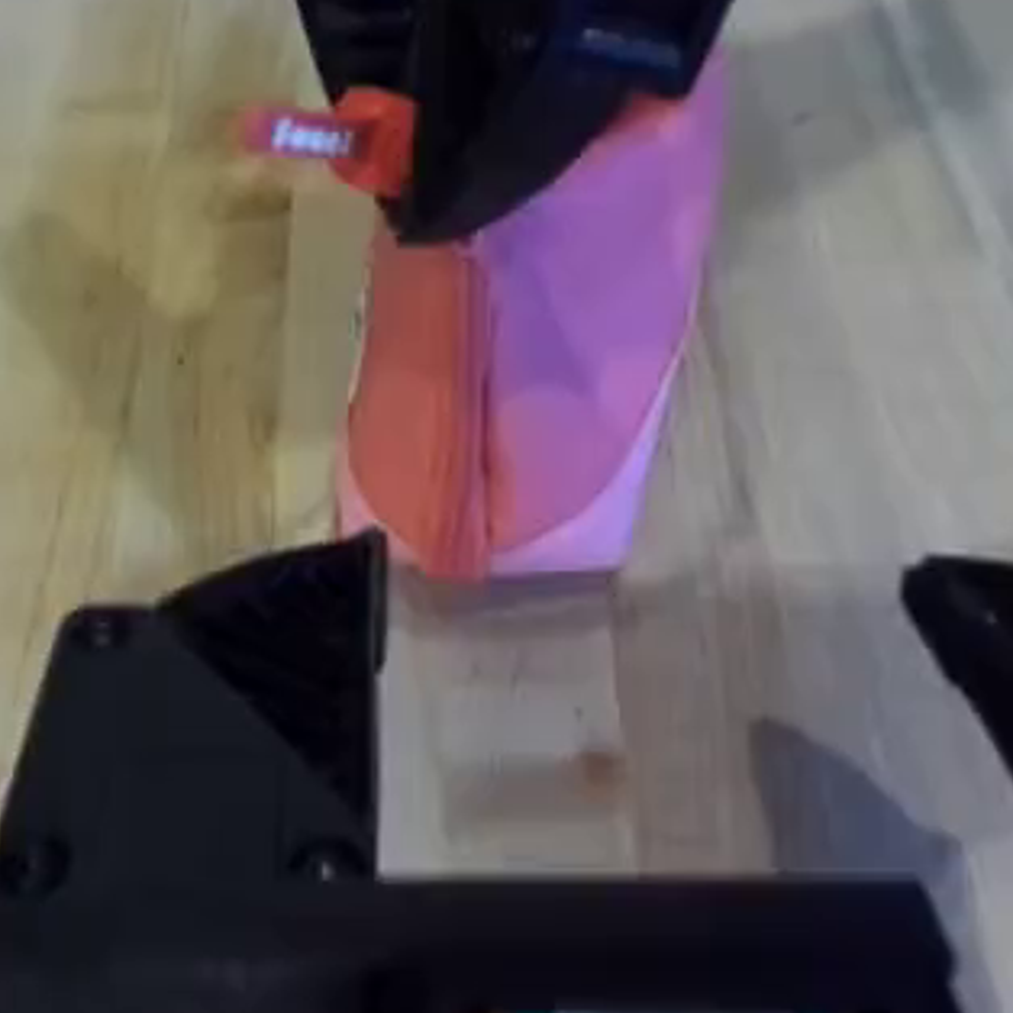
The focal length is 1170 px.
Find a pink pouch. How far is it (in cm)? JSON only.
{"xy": [533, 320], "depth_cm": 26.1}
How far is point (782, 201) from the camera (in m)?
0.397
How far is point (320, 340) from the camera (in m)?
0.372
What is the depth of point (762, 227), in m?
0.391
